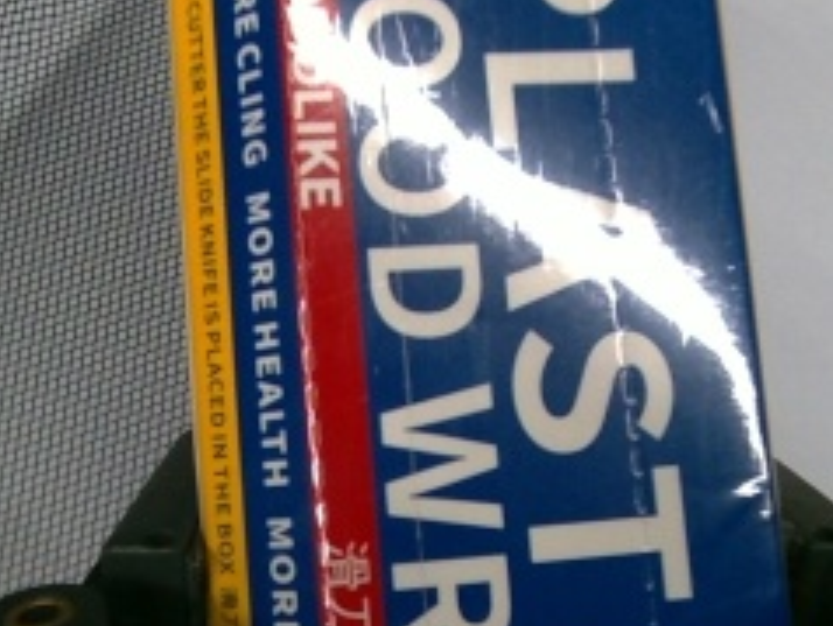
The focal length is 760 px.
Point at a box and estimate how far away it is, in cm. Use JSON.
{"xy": [498, 575], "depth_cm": 7.2}
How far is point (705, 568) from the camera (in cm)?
7.2
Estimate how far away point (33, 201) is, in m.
0.259
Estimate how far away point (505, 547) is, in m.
0.072
